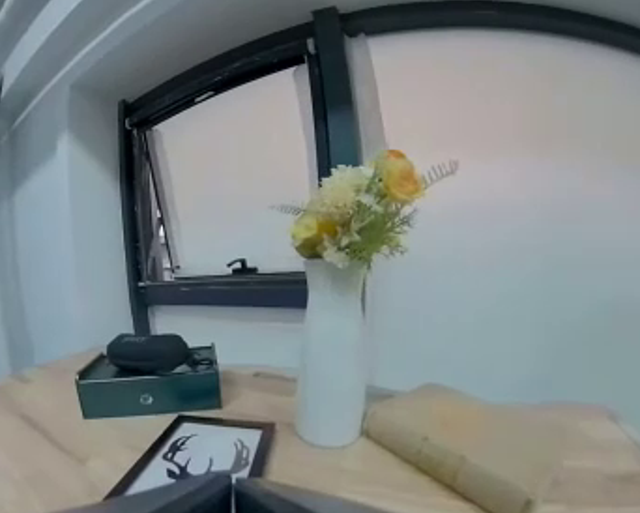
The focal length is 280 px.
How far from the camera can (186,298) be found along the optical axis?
1026 millimetres

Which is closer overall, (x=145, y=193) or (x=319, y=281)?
(x=319, y=281)

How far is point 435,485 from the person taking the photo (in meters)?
0.238

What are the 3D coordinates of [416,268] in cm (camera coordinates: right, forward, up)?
(28.6, 86.8, -2.8)

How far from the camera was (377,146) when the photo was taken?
3.007 feet

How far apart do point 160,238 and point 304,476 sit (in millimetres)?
1251

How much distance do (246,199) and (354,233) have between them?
894 millimetres

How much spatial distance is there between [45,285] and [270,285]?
101.4 cm

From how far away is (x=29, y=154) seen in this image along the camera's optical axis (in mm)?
947

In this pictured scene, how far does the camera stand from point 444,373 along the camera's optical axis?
0.822 meters

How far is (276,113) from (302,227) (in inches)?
34.19

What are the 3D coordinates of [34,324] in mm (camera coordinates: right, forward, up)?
(-1423, 947, -247)

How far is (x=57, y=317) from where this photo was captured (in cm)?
85.0

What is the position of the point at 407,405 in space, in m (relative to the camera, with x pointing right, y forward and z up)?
(0.126, 0.350, -0.190)

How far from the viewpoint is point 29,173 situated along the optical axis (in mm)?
943

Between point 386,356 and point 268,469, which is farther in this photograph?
point 386,356

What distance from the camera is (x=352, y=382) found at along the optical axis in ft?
1.055

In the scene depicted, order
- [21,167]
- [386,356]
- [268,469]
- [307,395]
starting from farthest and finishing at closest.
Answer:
[21,167]
[386,356]
[307,395]
[268,469]

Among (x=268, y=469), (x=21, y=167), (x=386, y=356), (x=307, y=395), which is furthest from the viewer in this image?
(x=21, y=167)

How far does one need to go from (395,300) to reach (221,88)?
0.939 meters

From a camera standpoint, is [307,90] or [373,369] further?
[307,90]

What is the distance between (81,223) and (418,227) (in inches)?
46.05

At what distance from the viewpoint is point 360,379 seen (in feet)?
1.081
